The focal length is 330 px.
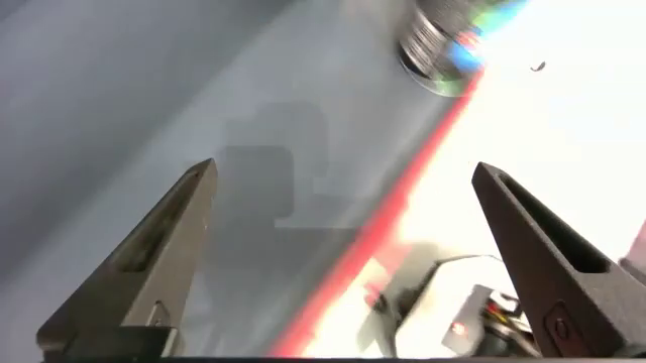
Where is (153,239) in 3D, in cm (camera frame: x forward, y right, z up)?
(8.8, -4.6, -1.4)

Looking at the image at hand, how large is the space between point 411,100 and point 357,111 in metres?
0.038

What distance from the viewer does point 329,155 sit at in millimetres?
217

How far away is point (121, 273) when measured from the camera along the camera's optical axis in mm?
75

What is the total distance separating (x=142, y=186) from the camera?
8.37 inches

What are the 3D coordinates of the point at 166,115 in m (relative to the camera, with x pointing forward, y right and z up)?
(0.228, -0.109, 0.050)

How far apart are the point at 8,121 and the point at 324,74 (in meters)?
0.227

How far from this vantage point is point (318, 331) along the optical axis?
0.206 m

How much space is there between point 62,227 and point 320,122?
17.8 cm

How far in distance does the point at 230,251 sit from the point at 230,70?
0.428 ft

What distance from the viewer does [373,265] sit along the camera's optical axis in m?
0.218

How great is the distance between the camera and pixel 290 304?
18.8 centimetres

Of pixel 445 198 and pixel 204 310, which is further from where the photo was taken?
pixel 445 198

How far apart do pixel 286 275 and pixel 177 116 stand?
0.436ft

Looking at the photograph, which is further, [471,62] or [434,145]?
[434,145]

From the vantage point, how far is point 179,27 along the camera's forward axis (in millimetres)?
253

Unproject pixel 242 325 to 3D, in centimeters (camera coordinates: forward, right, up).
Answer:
(18.7, -4.6, -7.9)

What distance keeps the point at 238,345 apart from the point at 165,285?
11.9 cm

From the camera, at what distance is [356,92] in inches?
9.08

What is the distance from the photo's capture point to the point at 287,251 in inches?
7.83
